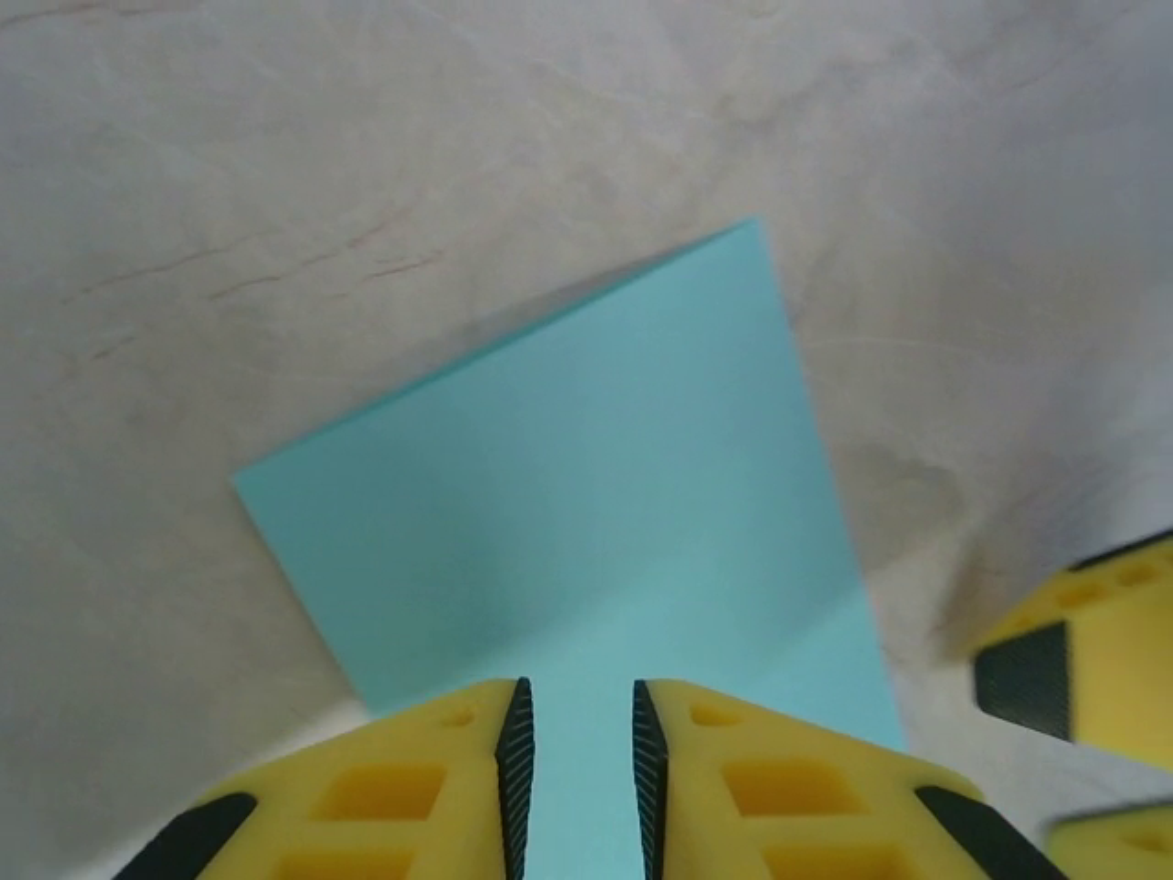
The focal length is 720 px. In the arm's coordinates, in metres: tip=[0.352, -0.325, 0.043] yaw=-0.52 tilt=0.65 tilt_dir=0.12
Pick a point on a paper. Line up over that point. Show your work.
Paper: pixel (592, 508)
Going straight down, the gripper lands at: (507, 659)
Offset right in the image ≈ 0.015 m
Offset up in the image ≈ 0.022 m
Image right, in the arm's axes = (cos(yaw), sin(yaw)) = (cos(-0.52), sin(-0.52)) = (0.868, -0.497)
Image up, in the arm's axes = (-sin(yaw), cos(yaw)) = (0.497, 0.868)
Move = offset right * image right + offset up * image up = 0.015 * (0.868, -0.497) + 0.022 * (0.497, 0.868) = (0.024, 0.012) m
Target = tip + move = (0.352, -0.325) + (0.024, 0.012) = (0.376, -0.313) m
Distance to move = sqrt(0.024^2 + 0.012^2) = 0.027 m
Lined up before the move (within 0.02 m)? 0.027 >= 0.02, so no
